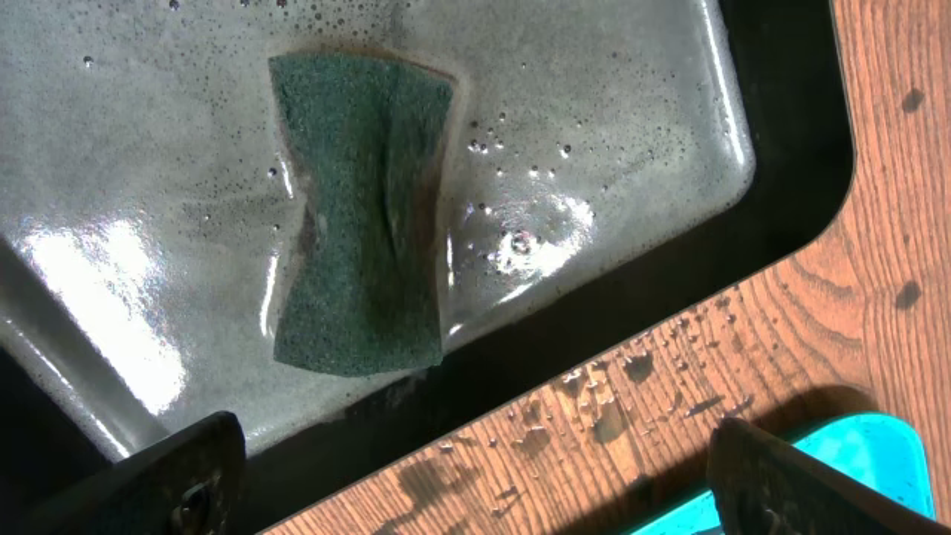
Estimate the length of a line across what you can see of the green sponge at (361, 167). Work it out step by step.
Actual size ≈ 9.0 cm
Edge pixels: (360, 53), (365, 374)
Size in pixels = √((365 − 360)² + (374 − 53)²) = 321 px
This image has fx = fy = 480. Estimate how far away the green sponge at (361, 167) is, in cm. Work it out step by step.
Depth = focal length × actual size / size in pixels = 480 × 9.0 / 321 = 13.5 cm
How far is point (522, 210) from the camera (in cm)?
17.0
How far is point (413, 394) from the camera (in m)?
0.17
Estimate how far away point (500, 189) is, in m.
0.17
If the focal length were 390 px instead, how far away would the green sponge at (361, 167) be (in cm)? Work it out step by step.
Depth = focal length × actual size / size in pixels = 390 × 9.0 / 321 = 10.9 cm
